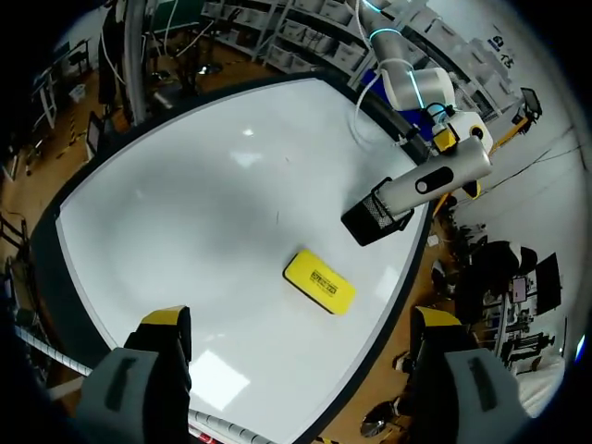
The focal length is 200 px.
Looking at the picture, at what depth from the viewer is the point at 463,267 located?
5.221ft

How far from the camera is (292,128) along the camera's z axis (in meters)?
0.406

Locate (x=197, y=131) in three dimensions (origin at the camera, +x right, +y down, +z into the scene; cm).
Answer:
(-20.2, -18.5, 31.1)

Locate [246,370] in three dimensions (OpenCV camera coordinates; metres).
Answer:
(-0.074, 0.196, 0.205)

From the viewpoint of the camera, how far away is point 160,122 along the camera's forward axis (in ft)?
0.945

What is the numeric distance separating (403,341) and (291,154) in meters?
1.602

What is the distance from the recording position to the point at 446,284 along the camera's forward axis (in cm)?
138.2

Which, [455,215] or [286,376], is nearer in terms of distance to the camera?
[286,376]

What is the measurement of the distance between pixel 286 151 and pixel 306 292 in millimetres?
269

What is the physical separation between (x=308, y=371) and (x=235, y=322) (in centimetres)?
13.3

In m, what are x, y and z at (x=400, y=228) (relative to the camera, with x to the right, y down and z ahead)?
(0.155, 0.004, 0.279)

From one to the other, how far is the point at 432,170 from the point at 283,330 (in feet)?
0.950

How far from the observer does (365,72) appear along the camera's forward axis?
4.367 ft

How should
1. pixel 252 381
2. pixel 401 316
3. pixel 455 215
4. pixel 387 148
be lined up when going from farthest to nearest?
pixel 455 215, pixel 401 316, pixel 387 148, pixel 252 381

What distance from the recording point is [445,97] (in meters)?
0.292

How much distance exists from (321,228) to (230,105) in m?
0.344

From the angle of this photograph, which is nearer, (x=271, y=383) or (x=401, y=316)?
(x=271, y=383)

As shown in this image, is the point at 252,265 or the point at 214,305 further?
the point at 252,265

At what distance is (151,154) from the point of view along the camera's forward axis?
259mm

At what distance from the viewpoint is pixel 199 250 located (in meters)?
0.245

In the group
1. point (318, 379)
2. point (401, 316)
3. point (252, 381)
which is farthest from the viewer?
point (401, 316)

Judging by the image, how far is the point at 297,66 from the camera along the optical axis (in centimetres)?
166.8

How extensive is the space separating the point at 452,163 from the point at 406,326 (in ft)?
5.170
